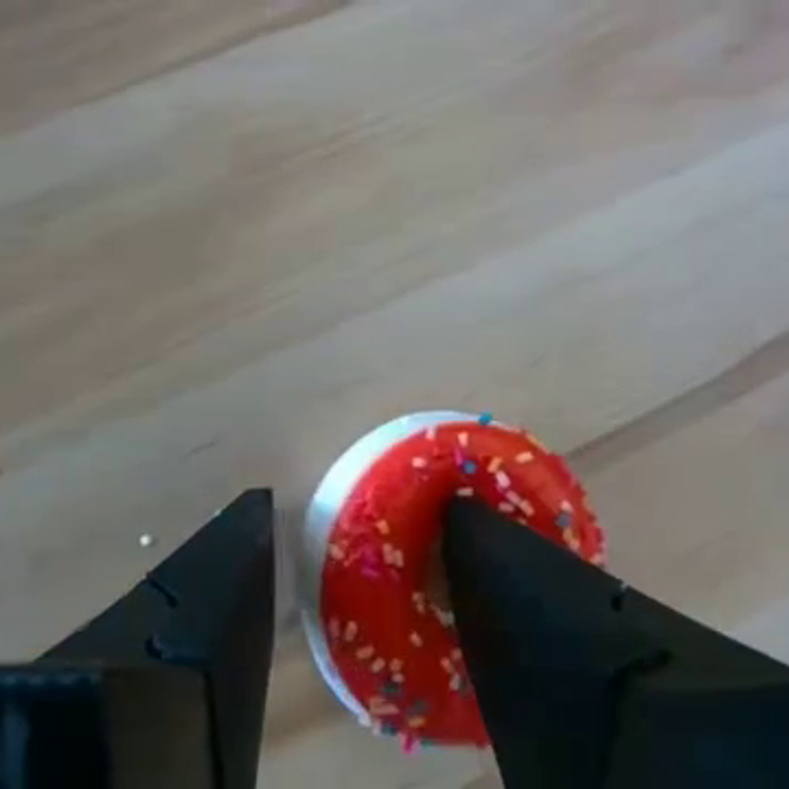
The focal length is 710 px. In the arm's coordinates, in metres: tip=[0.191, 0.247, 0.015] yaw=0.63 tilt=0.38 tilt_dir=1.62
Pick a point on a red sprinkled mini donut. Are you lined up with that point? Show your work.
Red sprinkled mini donut: pixel (502, 487)
Spot straight below the gripper: (371, 523)
Error right in the picture ≈ 0.011 m
Error up in the picture ≈ 0.008 m
Picture right, in the arm's axes = (cos(yaw), sin(yaw)) = (cos(0.63), sin(0.63)) = (0.808, 0.589)
Picture up, in the arm's axes = (-sin(yaw), cos(yaw)) = (-0.589, 0.808)
Move = error right * picture right + error up * picture up = 0.011 * (0.808, 0.589) + 0.008 * (-0.589, 0.808) = (0.004, 0.013) m
Target = tip + move = (0.191, 0.247) + (0.004, 0.013) = (0.195, 0.260) m
Distance to move = sqrt(0.004^2 + 0.013^2) = 0.014 m
Lined up (within 0.02 m)? 0.014 < 0.02, so yes
